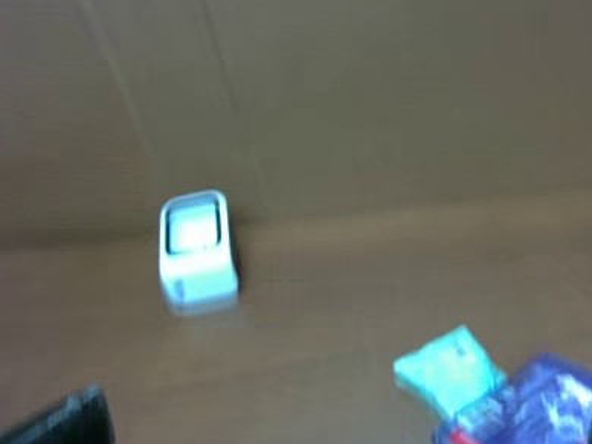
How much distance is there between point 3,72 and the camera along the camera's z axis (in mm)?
682

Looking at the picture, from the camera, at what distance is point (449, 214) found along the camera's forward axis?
69.5cm

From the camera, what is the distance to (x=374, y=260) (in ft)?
2.140

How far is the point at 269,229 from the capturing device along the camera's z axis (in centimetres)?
75.7

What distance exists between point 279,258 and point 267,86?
9.12 inches

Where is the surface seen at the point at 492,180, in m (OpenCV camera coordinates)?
(0.284, -0.060, 0.692)

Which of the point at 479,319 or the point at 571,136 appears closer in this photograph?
the point at 479,319

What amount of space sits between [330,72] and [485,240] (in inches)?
11.71

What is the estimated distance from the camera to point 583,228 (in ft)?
2.009

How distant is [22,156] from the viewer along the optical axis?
759 millimetres

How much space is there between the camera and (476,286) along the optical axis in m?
0.575

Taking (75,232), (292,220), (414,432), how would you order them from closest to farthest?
(414,432) < (292,220) < (75,232)

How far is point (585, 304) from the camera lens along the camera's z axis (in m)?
0.518

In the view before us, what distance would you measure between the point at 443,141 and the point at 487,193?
0.112m

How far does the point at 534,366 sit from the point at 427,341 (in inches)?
5.96

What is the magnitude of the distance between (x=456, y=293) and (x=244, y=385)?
0.265 meters

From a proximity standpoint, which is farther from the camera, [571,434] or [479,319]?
[479,319]

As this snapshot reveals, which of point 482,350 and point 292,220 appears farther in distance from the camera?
point 292,220

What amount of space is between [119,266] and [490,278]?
0.528 meters

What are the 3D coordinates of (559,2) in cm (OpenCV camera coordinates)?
(30.4, -25.4, 54.5)

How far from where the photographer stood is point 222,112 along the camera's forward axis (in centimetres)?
67.9

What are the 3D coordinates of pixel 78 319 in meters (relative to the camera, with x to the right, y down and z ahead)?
(-0.286, 0.130, 0.686)

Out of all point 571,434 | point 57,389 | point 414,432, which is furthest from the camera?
point 57,389
